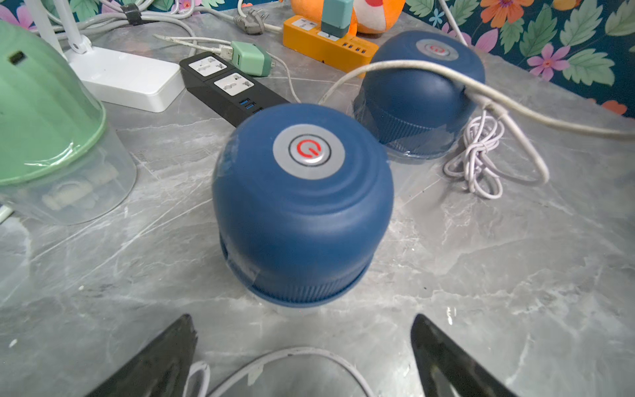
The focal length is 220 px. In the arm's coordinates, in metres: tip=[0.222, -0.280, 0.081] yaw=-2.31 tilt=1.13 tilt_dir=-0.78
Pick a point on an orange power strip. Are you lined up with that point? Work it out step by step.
Orange power strip: at (347, 53)
Spot straight below the gripper: (298, 346)
Error right in the picture ≈ 0.065 m
Error up in the picture ≈ 0.357 m
Picture right, in the arm's axes = (cos(yaw), sin(yaw)) = (cos(-2.31), sin(-2.31)) = (-0.674, -0.739)
Picture up, in the arm's axes = (-sin(yaw), cos(yaw)) = (0.739, -0.674)
Move = error right × picture right + error up × picture up = 0.065 × (-0.674, -0.739) + 0.357 × (0.739, -0.674) = (0.220, -0.289) m
Target = tip + move = (0.222, -0.280) + (0.220, -0.289) = (0.442, -0.569) m
Length of the move = √(0.220² + (-0.289)²) = 0.363 m
Lined up (within 0.02 m)? 0.363 ≥ 0.02, so no
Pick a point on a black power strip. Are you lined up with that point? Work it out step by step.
Black power strip: at (236, 97)
Spot straight below the gripper: (298, 346)
Error right in the picture ≈ -0.075 m
Error up in the picture ≈ 0.214 m
Picture right, in the arm's axes = (cos(yaw), sin(yaw)) = (cos(-2.31), sin(-2.31)) = (-0.674, -0.739)
Picture up, in the arm's axes = (-sin(yaw), cos(yaw)) = (0.739, -0.674)
Move = error right × picture right + error up × picture up = -0.075 × (-0.674, -0.739) + 0.214 × (0.739, -0.674) = (0.209, -0.089) m
Target = tip + move = (0.222, -0.280) + (0.209, -0.089) = (0.431, -0.369) m
Length of the move = √(0.209² + (-0.089)²) = 0.227 m
Lined up (within 0.02 m)? 0.227 ≥ 0.02, so no
